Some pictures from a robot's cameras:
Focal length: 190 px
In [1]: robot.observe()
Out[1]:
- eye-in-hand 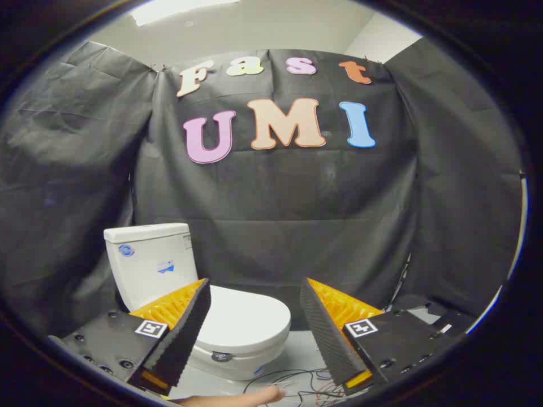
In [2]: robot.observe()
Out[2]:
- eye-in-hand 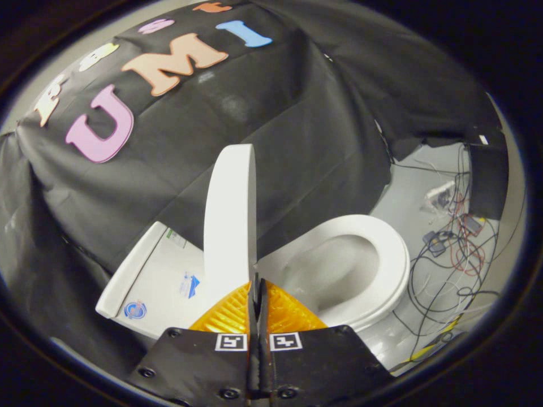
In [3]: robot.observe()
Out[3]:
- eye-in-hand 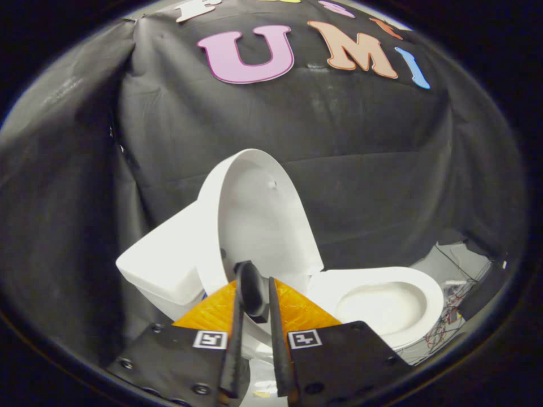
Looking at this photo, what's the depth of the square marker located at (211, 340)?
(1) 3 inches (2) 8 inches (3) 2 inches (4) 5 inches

(3) 2 inches

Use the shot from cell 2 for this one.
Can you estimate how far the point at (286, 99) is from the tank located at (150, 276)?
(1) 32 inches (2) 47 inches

(1) 32 inches

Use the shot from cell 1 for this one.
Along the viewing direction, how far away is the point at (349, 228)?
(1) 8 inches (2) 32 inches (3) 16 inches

(2) 32 inches

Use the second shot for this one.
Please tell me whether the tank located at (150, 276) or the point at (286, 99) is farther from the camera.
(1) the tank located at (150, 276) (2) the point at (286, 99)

(2) the point at (286, 99)

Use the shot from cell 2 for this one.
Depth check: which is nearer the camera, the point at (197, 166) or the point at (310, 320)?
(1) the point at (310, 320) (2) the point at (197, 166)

(1) the point at (310, 320)

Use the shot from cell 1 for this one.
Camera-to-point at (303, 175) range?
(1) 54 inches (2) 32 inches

(2) 32 inches

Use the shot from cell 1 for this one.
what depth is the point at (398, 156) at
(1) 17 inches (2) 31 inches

(2) 31 inches

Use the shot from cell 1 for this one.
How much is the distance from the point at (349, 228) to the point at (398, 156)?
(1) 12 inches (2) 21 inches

(2) 21 inches

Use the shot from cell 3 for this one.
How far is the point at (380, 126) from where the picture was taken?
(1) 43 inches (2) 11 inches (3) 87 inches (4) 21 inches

(4) 21 inches

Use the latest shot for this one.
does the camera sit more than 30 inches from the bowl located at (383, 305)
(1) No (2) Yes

(1) No

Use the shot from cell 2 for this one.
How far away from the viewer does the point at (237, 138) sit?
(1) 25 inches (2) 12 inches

(1) 25 inches

